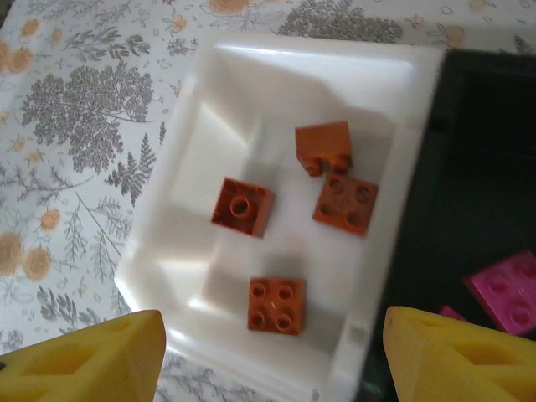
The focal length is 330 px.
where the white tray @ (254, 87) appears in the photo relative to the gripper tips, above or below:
Above.
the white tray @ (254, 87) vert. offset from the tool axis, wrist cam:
Up 2 inches.
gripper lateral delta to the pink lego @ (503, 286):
Right 5 inches.
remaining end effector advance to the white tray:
6 inches.
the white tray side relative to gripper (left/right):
Left.
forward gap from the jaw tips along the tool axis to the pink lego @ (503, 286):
2 inches.
